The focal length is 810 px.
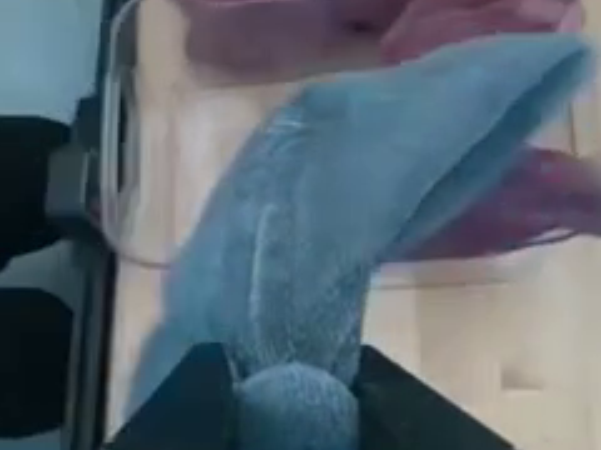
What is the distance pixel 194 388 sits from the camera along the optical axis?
88 millimetres

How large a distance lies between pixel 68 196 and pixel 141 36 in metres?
0.150

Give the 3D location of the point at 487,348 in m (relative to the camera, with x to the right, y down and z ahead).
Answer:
(0.108, 0.073, 0.489)

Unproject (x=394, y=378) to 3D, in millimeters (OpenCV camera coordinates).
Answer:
(10, 17, 92)

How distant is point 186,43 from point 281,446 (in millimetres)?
480

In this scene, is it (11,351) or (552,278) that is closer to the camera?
(552,278)

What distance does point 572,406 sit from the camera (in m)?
0.474

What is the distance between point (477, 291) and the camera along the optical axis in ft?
1.646

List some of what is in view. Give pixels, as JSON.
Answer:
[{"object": "hat", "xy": [384, 178]}]

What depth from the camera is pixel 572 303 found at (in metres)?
0.494

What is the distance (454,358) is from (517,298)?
0.052 m

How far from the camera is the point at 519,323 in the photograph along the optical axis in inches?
19.41

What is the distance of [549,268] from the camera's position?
1.647 ft

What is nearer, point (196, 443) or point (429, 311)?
point (196, 443)

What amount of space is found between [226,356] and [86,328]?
1.443 feet

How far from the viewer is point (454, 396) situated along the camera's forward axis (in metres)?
0.482

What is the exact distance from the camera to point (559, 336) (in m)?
0.489
